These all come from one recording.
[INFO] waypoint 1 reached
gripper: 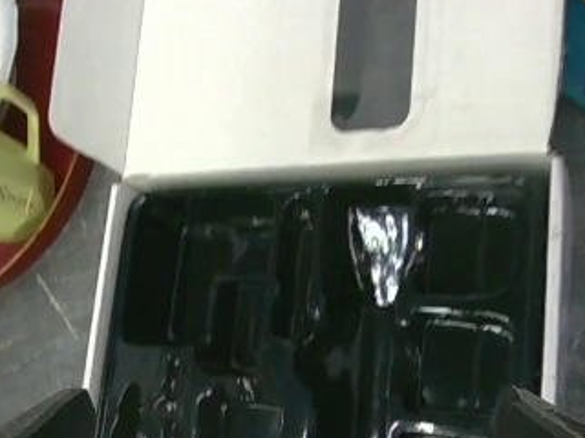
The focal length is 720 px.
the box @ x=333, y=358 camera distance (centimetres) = 37.7
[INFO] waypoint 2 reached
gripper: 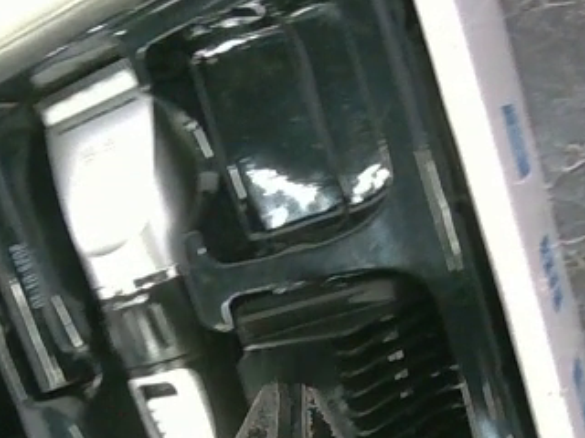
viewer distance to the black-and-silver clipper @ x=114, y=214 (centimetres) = 18.9
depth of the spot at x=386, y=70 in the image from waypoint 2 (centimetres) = 14.1
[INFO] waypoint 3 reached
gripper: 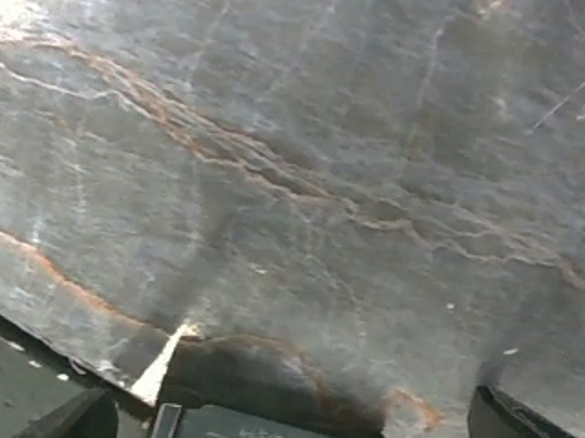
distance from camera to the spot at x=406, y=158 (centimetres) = 12.4
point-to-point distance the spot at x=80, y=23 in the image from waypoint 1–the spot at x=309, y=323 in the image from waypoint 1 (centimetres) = 22.8
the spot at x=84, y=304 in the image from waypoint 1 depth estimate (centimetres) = 52.9
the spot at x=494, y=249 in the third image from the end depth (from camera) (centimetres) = 35.4
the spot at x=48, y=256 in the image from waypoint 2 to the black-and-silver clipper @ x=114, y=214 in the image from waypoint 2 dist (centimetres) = 2.6
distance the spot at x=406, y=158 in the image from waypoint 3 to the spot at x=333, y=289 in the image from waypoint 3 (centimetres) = 3.0
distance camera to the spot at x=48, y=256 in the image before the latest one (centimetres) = 19.9
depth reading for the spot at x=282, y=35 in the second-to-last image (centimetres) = 16.3
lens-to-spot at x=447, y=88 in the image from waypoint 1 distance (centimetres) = 37.4
